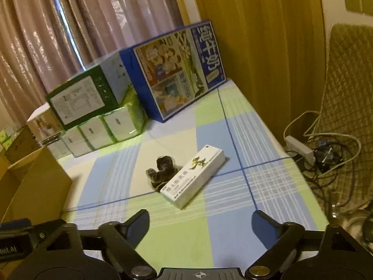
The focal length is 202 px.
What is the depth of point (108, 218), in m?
0.35
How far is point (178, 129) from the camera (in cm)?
50.0
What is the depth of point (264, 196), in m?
0.30
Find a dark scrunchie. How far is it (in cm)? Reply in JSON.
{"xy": [162, 170], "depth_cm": 35.1}
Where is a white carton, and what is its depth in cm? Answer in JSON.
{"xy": [193, 175], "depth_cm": 33.4}
